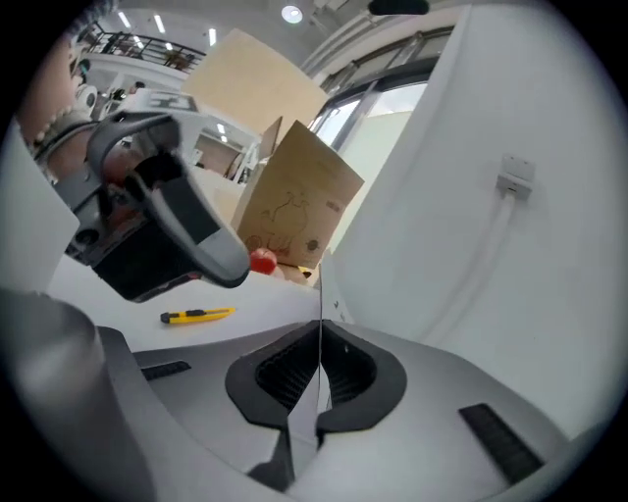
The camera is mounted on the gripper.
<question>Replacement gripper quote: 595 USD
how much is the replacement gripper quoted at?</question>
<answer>595 USD</answer>
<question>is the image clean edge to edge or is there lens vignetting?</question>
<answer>Dark vignetting at the corners</answer>
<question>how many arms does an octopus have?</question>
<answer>Eight</answer>
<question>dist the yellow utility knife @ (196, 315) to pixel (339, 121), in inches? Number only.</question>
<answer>81.2</answer>
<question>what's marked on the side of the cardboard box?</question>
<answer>It has a dark line drawing printed on the brown cardboard.</answer>
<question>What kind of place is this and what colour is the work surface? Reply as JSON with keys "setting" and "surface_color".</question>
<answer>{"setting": "indoor workspace", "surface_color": "white"}</answer>
